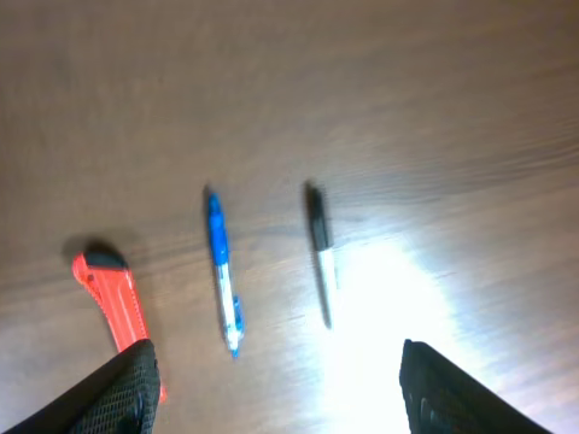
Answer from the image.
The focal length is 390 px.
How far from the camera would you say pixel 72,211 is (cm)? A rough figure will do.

approx. 28 centimeters

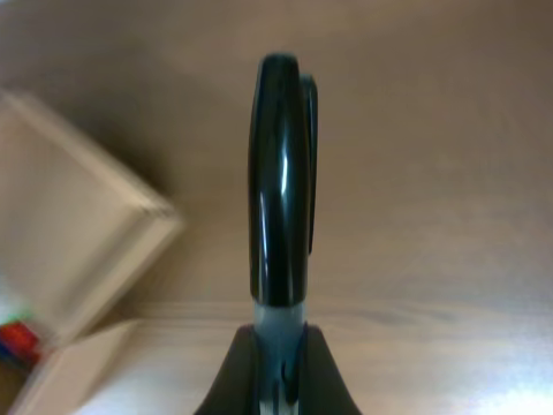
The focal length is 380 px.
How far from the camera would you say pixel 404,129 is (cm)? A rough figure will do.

approx. 34 centimeters

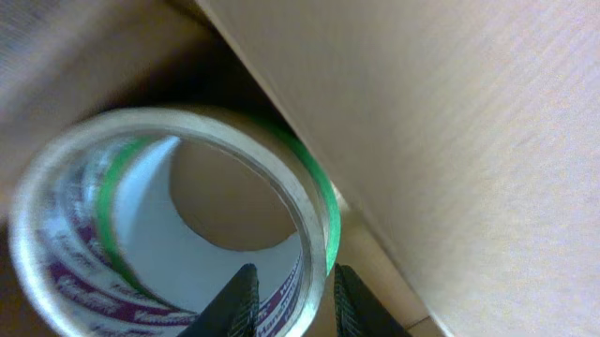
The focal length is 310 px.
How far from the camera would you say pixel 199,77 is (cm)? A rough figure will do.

approx. 14 centimeters

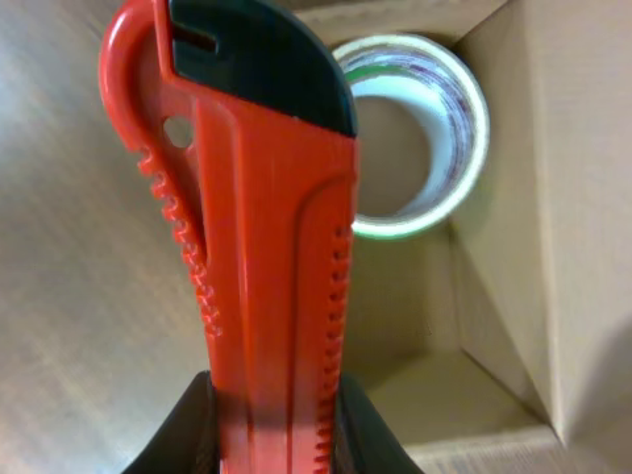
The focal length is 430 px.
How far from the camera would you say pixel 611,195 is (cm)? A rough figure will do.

approx. 20 centimeters

